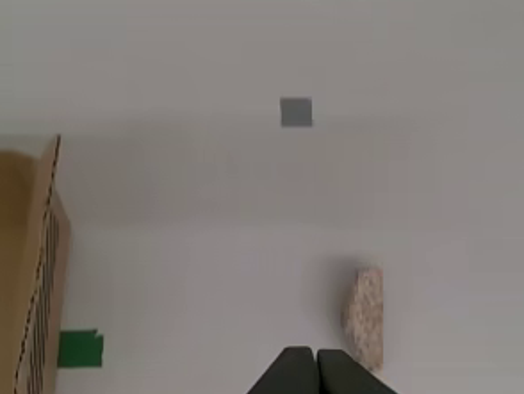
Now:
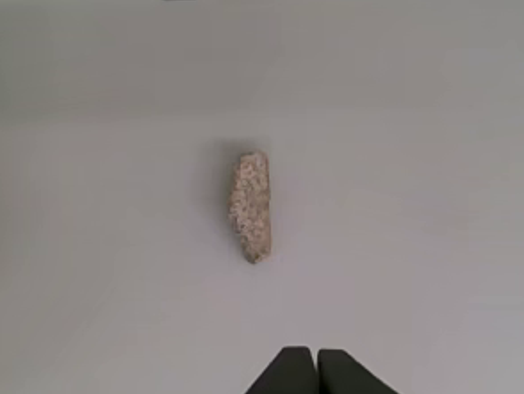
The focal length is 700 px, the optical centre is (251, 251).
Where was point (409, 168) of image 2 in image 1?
[519, 289]
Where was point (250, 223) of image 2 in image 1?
[366, 336]
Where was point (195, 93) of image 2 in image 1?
[313, 211]
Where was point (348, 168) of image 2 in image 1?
[459, 287]
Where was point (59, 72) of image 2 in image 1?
[189, 188]
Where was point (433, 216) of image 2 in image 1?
out of view
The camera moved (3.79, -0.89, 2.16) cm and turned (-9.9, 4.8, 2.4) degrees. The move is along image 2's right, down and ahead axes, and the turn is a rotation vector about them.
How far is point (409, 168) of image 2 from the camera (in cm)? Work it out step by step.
Same point in image 1: (519, 289)
Lens distortion: small
Corrected for the turn = (519, 289) rotated by (9.9, -4.8, -2.4) degrees = (454, 158)
Parallax in x = 454 − 409 = 45 px
Pixels from centre = 454 − 251 = 203 px
Depth = (focal length × move right − pixels from centre × move ahead) ÷ parallax = (700 × 3.79 − 203 × 2.16) ÷ 45 = (2653 − 438.48) ÷ 45 = 2214.52 ÷ 45 = 49.2 cm
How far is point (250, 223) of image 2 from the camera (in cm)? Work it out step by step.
Same point in image 1: (366, 336)
Lens distortion: small
Corrected for the turn = (366, 336) rotated by (9.9, -4.8, -2.4) degrees = (307, 211)
Parallax in x = 307 − 250 = 57 px
Pixels from centre = 307 − 251 = 56 px
Depth = (focal length × move right − pixels from centre × move ahead) ÷ parallax = (700 × 3.79 − 56 × 2.16) ÷ 57 = (2653 − 120.96) ÷ 57 = 2532.04 ÷ 57 = 44.4 cm
